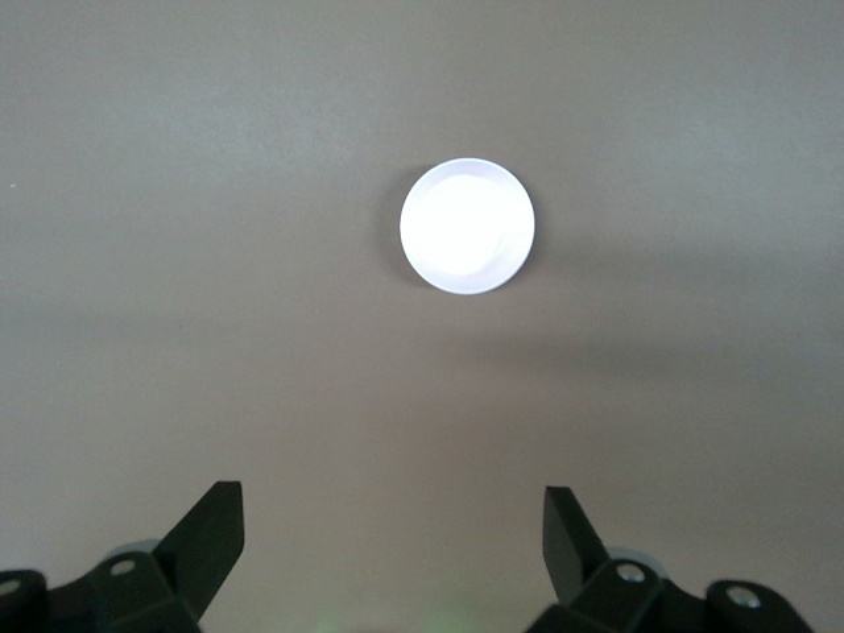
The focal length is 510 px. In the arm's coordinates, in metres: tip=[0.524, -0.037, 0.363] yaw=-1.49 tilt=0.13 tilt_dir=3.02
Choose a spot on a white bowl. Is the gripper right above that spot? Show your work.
White bowl: pixel (467, 214)
Where the gripper would land: (424, 306)
Gap right in the picture ~ 0.043 m
Gap up in the picture ~ 0.091 m
Picture right, in the arm's axes = (cos(yaw), sin(yaw)) = (cos(-1.49), sin(-1.49)) = (0.081, -0.997)
Picture up, in the arm's axes = (-sin(yaw), cos(yaw)) = (0.997, 0.081)
Move = gap right * picture right + gap up * picture up = 0.043 * (0.081, -0.997) + 0.091 * (0.997, 0.081) = (0.094, -0.035) m
Goal = tip + move = (0.524, -0.037) + (0.094, -0.035) = (0.618, -0.072) m
Length of the move = sqrt(0.094**2 + (-0.035)**2) = 0.100 m
Lined up (within 0.02 m)? 0.100 >= 0.02, so no
